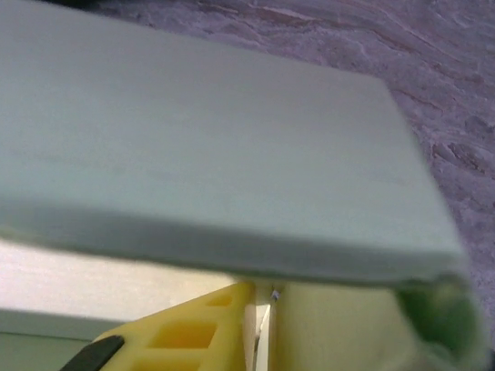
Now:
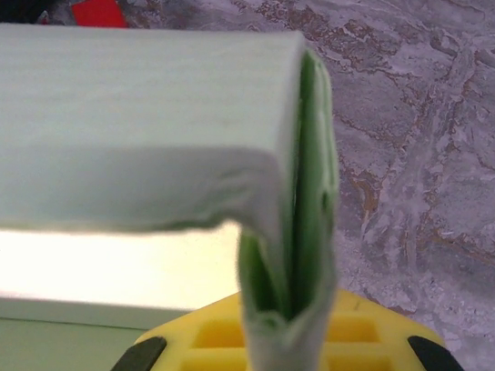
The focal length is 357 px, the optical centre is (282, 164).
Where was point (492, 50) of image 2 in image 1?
[449, 145]
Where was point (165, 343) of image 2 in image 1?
on the gripper
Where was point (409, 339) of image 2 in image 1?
on the gripper
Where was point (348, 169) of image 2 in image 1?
hidden
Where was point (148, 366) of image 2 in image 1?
on the gripper
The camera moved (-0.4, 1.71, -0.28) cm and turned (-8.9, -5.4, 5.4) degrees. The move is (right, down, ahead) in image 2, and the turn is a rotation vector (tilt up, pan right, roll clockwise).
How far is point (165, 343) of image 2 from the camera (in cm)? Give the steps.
Same point in image 1: it moves with the camera, so can't triangulate
Estimated depth ~ 6.2 cm
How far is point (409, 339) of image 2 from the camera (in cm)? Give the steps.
Same point in image 1: it moves with the camera, so can't triangulate
Estimated depth ~ 6.2 cm
